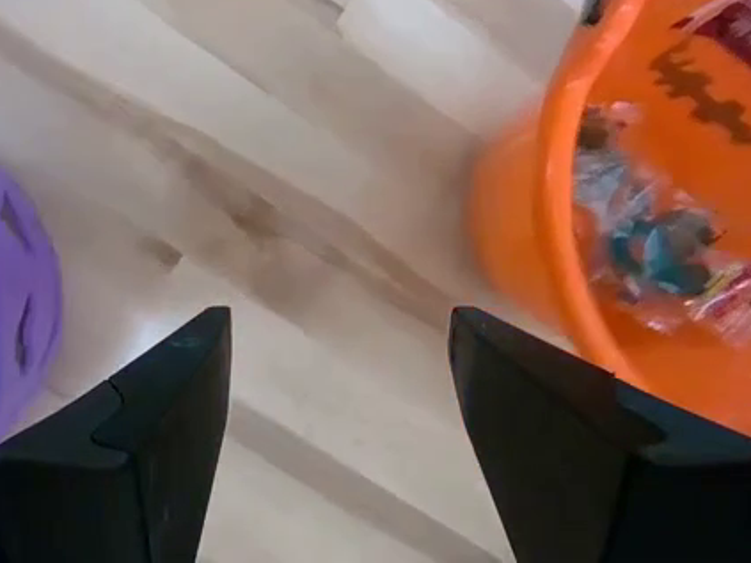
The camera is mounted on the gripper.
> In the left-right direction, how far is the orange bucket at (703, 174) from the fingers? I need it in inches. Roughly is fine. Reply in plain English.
I need to move sideways to line up with the orange bucket at (703, 174), and the move is 7 inches to the right.
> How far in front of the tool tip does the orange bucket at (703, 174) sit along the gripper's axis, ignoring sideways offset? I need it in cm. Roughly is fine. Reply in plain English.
The gripper's remaining advance to be level with the orange bucket at (703, 174) is 17 centimetres.
